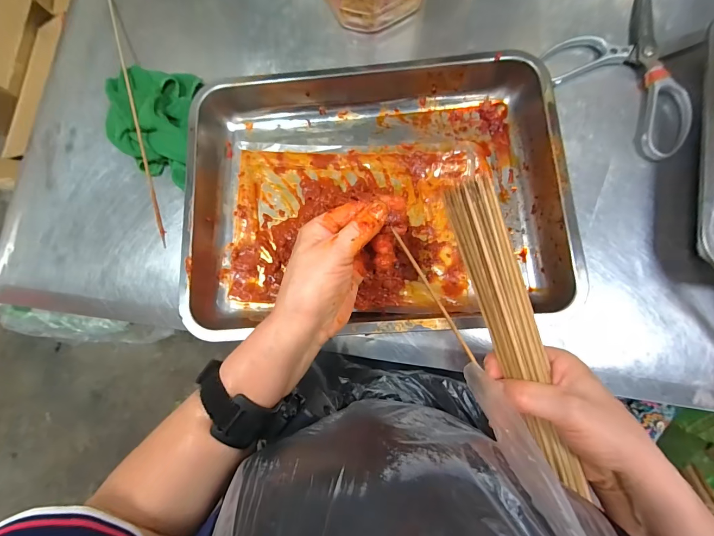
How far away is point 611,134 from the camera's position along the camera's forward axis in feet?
1.301

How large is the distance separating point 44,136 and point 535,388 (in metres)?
0.623

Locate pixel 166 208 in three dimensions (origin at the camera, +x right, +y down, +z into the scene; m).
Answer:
(-0.233, -0.073, 0.424)

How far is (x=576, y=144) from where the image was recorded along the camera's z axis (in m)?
0.401

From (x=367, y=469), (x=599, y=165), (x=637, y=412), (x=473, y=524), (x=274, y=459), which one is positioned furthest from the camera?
(x=637, y=412)

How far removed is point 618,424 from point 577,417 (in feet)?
0.090

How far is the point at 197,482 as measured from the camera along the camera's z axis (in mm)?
233

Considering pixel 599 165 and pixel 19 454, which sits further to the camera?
pixel 19 454

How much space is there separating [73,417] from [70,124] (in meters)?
1.058

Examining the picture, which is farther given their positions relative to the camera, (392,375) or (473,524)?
(392,375)

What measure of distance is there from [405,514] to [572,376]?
16.7cm

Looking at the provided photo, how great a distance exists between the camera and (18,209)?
0.448 m

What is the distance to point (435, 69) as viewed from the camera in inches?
15.15

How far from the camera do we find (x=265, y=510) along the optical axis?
0.167 meters

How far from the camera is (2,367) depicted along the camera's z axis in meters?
1.095

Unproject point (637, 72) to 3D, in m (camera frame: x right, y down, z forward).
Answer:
(0.326, -0.227, 0.401)

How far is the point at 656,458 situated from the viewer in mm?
225

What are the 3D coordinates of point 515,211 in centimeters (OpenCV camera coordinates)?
(17.4, -6.3, 38.1)

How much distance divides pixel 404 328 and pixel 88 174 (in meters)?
0.434

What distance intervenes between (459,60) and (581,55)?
0.158 meters

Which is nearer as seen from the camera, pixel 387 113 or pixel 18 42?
pixel 387 113

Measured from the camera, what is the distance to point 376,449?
195 mm

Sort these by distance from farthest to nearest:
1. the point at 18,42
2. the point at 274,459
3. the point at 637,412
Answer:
the point at 18,42 > the point at 637,412 > the point at 274,459
